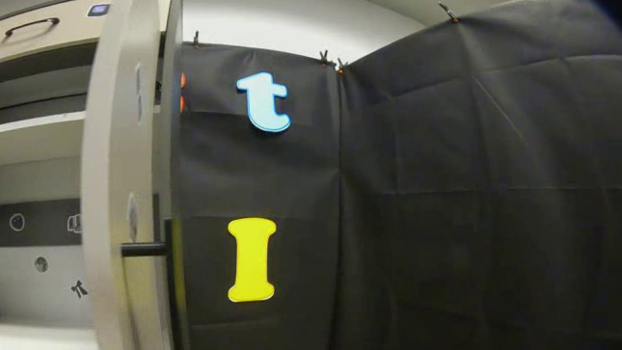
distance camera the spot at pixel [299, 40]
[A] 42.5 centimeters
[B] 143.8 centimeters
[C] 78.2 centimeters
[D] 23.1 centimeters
B
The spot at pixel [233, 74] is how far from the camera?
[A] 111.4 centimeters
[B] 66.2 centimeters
A
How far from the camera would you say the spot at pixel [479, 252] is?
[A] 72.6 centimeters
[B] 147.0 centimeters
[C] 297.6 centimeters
A
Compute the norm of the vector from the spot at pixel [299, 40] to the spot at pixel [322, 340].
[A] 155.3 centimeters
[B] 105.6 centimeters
A
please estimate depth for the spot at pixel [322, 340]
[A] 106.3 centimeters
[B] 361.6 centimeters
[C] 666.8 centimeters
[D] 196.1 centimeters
A
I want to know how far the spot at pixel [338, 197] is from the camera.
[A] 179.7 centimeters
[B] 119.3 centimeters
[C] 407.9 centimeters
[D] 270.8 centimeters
B
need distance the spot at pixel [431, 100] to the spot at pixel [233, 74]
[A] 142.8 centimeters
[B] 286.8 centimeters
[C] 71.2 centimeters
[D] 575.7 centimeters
C
